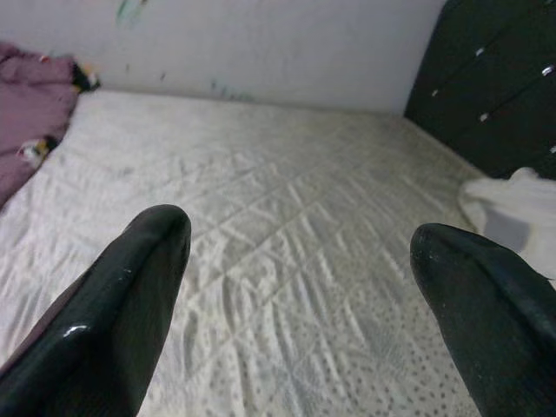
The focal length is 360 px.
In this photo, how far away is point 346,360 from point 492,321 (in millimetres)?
478

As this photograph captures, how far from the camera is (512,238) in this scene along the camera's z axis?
2.290 feet

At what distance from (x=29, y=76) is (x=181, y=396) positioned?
105.9 centimetres

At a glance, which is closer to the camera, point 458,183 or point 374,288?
point 374,288

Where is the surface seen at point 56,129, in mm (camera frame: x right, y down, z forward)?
(-552, -194, 879)

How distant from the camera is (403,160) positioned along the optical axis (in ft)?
3.747

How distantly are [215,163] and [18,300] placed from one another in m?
0.517

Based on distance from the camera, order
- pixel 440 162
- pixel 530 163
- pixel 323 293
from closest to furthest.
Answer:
pixel 323 293
pixel 530 163
pixel 440 162

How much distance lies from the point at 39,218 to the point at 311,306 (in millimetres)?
511

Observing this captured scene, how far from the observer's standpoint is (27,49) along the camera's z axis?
110.6cm

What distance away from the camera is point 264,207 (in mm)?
785

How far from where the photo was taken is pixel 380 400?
0.462 metres

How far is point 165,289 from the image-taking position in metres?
0.086

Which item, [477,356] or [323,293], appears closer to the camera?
[477,356]

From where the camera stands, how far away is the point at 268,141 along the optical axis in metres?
1.082

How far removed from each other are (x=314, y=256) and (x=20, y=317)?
46.7 centimetres

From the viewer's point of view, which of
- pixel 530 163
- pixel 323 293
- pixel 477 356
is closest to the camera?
pixel 477 356

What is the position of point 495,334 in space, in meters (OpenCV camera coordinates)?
(0.042, 0.024, 0.067)

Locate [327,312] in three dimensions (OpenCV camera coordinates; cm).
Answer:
(7.8, 16.9, 56.8)

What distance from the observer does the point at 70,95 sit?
3.417 feet

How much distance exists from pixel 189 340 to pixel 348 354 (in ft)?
0.747

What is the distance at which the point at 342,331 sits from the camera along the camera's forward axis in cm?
54.3

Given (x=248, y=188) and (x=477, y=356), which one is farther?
(x=248, y=188)
